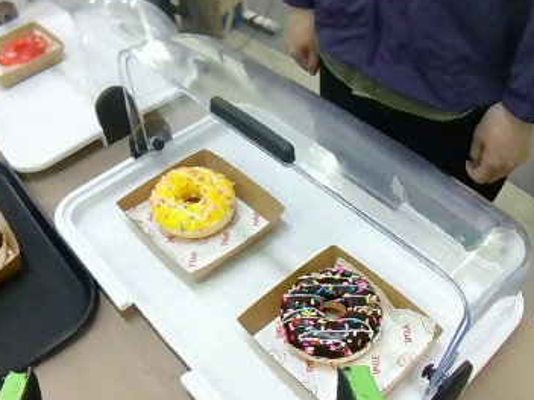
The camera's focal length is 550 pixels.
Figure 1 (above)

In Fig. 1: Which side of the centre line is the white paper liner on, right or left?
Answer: Right
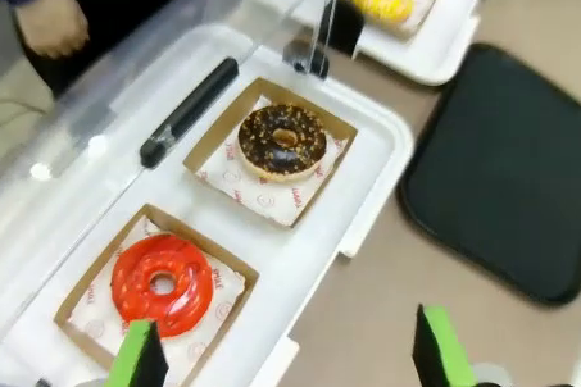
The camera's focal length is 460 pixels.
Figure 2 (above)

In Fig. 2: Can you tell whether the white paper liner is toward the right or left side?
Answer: Left
